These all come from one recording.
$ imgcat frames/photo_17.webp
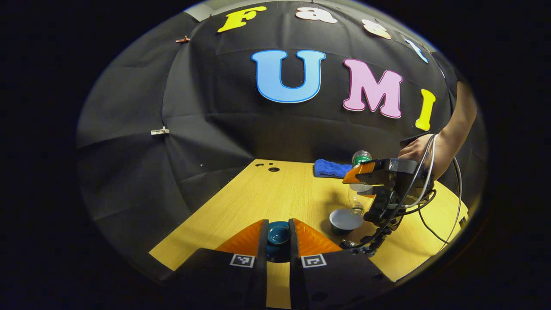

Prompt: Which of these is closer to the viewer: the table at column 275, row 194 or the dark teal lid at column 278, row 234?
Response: The dark teal lid, by the look of it.

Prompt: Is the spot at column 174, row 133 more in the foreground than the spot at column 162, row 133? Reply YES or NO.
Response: NO

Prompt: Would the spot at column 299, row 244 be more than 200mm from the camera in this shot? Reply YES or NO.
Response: NO

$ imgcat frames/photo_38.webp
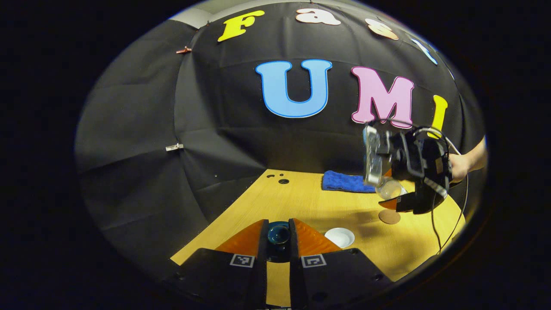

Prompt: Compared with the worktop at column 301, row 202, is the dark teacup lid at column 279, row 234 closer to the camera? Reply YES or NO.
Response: YES

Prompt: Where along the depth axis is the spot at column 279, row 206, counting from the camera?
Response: The camera is 495mm from the spot at column 279, row 206.

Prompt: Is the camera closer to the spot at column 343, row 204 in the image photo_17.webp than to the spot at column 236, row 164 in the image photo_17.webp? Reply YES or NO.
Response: YES

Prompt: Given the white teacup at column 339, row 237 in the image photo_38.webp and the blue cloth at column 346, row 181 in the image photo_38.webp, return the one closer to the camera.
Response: The white teacup, by the look of it.

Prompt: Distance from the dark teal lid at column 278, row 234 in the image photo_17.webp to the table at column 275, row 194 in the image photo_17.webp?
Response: Around 352mm, point to point.

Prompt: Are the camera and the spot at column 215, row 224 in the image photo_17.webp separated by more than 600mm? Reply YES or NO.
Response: NO

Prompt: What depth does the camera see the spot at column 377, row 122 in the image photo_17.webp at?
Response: Roughly 545mm.

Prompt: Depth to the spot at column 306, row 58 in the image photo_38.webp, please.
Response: The depth is 441mm.

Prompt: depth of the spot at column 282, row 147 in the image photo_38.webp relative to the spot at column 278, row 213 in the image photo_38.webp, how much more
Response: Estimated 253mm.

